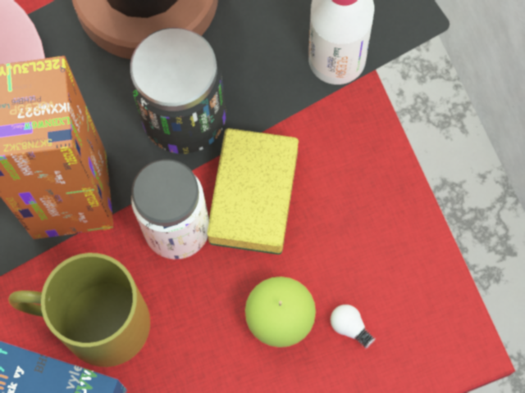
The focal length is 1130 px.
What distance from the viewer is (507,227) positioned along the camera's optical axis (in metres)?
1.810

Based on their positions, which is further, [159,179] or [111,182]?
[111,182]

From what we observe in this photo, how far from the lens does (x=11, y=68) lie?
0.852m

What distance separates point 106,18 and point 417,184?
1.086 ft

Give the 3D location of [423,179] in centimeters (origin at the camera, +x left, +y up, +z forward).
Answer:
(-15.0, 1.6, 104.5)

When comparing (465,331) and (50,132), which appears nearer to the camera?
(50,132)

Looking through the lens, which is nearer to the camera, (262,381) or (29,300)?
(29,300)

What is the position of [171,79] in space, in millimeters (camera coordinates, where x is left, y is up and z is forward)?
(77, 99, 954)

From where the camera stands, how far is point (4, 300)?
1.016m

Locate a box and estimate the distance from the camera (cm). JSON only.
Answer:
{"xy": [51, 151], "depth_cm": 83.5}

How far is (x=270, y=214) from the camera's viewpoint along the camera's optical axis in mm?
1002

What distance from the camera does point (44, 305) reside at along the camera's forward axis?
0.914 metres

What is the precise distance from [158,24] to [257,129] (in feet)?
0.445

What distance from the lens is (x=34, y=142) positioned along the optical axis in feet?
2.735

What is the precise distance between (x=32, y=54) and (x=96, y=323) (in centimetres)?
26.8

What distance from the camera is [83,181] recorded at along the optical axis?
90.4cm

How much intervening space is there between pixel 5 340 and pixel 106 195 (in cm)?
15.7

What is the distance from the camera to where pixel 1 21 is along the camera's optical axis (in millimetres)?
1088

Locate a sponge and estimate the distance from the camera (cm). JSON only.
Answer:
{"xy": [253, 191], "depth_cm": 100.9}
